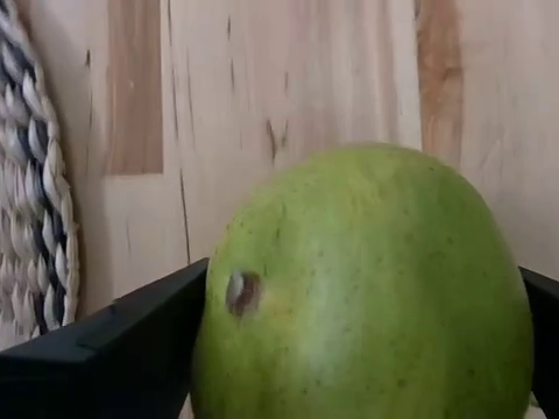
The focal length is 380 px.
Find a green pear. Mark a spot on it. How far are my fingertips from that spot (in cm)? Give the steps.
Where the fingertips would meet: pixel (363, 278), depth ≈ 11.0 cm
Green pear: pixel (360, 290), depth ≈ 6.4 cm
Ahead = object depth − fingertip depth = 6.4 − 11.0 = -4.6 cm
Right of the fingertips ≈ -0.5 cm
Down from the fingertips ≈ -0.6 cm
Total distance = √(ahead² + right² + down²) = √((-4.6)² + (-0.5)² + (-0.6)²) = 4.7 cm
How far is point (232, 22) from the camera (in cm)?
13.6
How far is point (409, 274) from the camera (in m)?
0.065
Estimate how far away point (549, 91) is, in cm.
14.0
